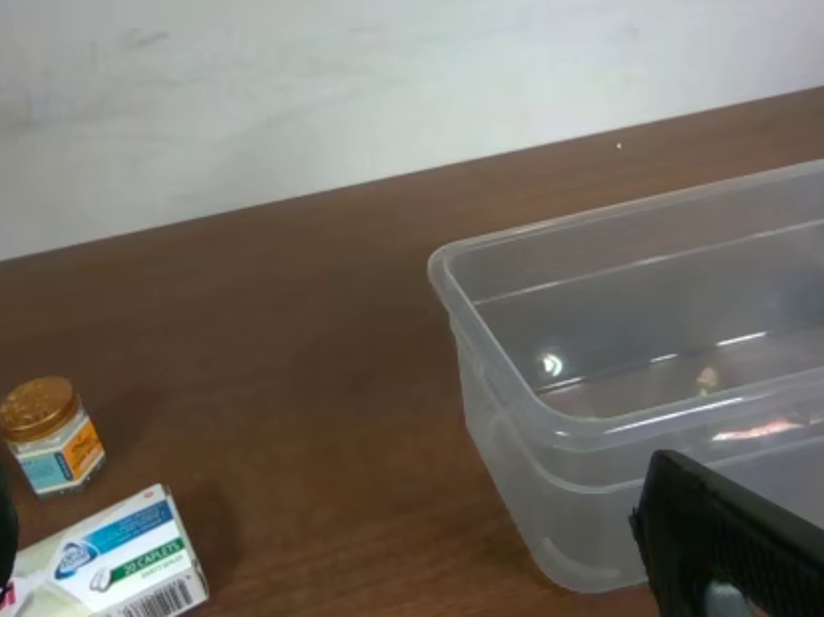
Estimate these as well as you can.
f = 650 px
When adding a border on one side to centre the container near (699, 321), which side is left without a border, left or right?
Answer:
left
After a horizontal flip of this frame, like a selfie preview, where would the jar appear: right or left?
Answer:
right
